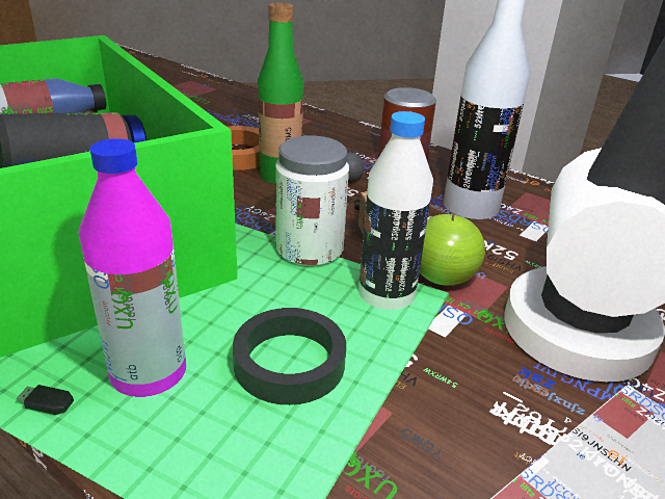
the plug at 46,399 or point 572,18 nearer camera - the plug at 46,399
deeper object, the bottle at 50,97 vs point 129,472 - the bottle at 50,97
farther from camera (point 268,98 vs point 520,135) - point 520,135
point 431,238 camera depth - 0.626 meters
